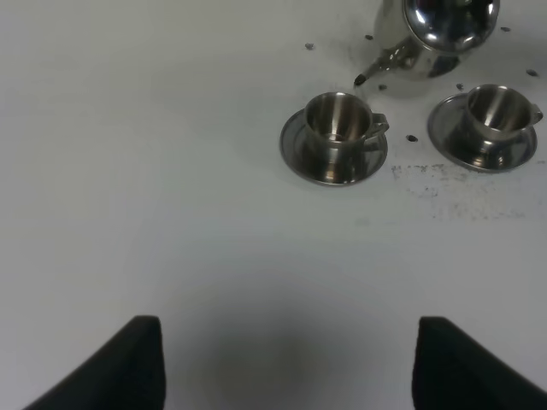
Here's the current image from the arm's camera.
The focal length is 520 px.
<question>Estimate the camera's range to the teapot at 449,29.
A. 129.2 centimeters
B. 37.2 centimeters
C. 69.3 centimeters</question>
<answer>B</answer>
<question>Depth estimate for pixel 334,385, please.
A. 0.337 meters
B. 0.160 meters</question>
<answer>A</answer>
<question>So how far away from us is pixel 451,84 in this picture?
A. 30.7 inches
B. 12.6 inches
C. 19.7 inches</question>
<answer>C</answer>
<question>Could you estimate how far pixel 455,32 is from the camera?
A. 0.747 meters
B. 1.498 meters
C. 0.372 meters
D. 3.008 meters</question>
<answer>C</answer>
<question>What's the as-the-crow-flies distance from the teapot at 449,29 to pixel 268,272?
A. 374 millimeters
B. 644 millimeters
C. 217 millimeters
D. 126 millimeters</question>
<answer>C</answer>
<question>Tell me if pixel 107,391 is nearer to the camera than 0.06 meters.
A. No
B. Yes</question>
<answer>A</answer>
